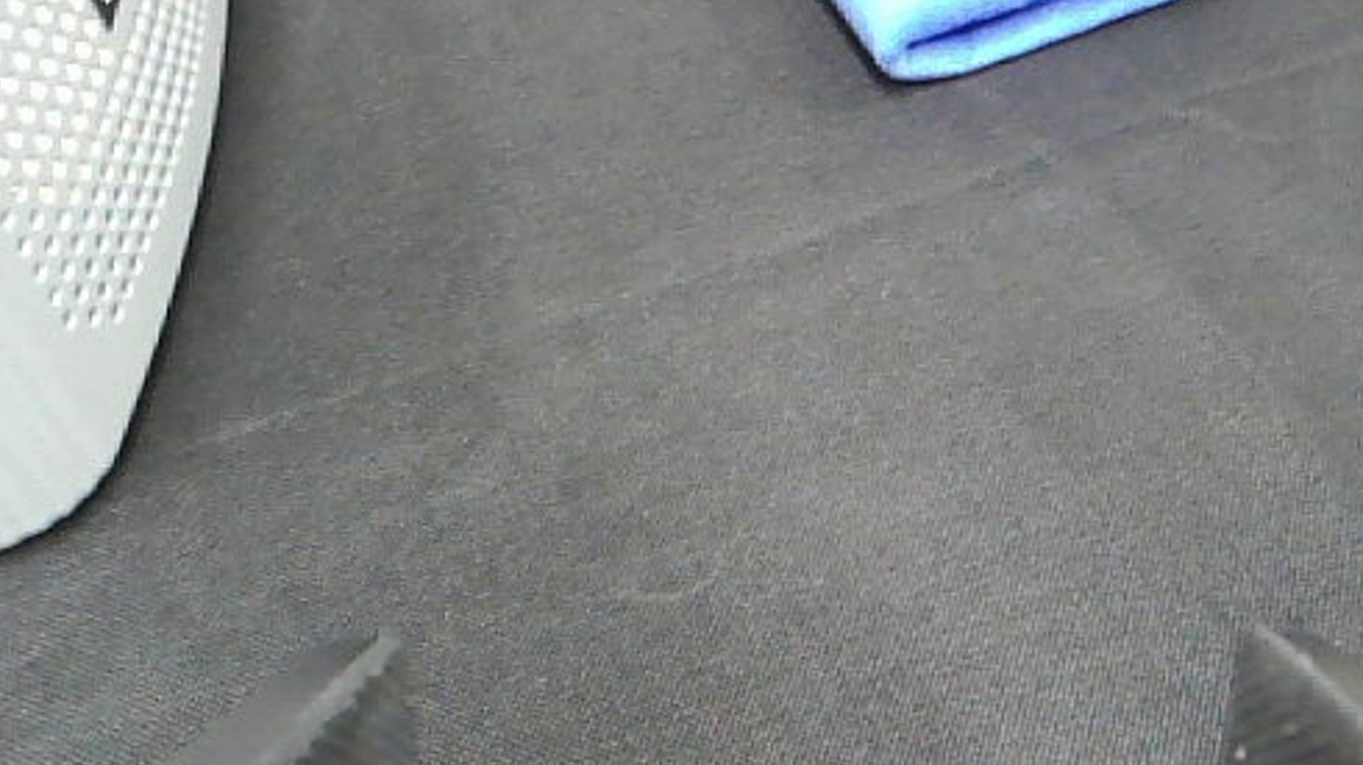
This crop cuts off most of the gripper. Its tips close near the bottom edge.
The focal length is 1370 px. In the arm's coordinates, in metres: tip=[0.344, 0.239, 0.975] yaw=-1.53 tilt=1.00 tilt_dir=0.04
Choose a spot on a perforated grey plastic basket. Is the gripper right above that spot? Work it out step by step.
Perforated grey plastic basket: at (48, 184)
Going straight down, the gripper lands: below the picture
Error right in the picture ~ -0.211 m
Error up in the picture ~ 0.227 m
Picture right, in the arm's axes = (cos(yaw), sin(yaw)) = (cos(-1.53), sin(-1.53)) = (0.041, -0.999)
Picture up, in the arm's axes = (-sin(yaw), cos(yaw)) = (0.999, 0.041)
Move = error right * picture right + error up * picture up = -0.211 * (0.041, -0.999) + 0.227 * (0.999, 0.041) = (0.218, 0.220) m
Target = tip + move = (0.344, 0.239) + (0.218, 0.220) = (0.562, 0.459) m
Distance to move = sqrt(0.218**2 + 0.220**2) = 0.310 m
Lined up (within 0.02 m)? 0.310 >= 0.02, so no
